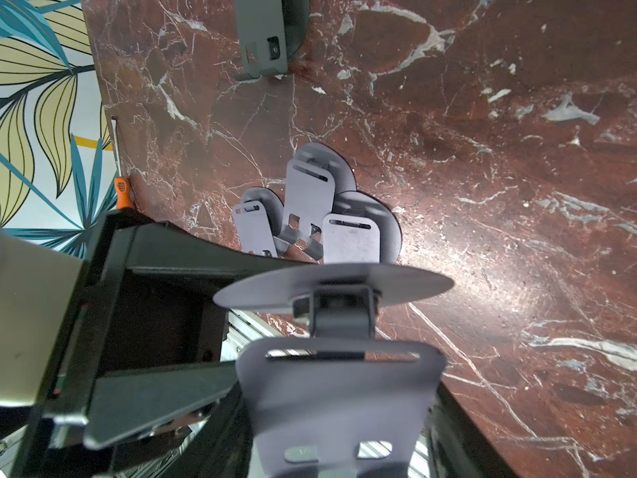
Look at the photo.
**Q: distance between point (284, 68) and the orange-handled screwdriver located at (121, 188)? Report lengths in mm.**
456mm

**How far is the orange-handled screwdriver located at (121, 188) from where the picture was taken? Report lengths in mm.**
534mm

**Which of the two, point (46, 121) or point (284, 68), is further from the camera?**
point (46, 121)

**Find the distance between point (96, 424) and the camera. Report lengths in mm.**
96mm

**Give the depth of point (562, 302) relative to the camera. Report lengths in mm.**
178mm

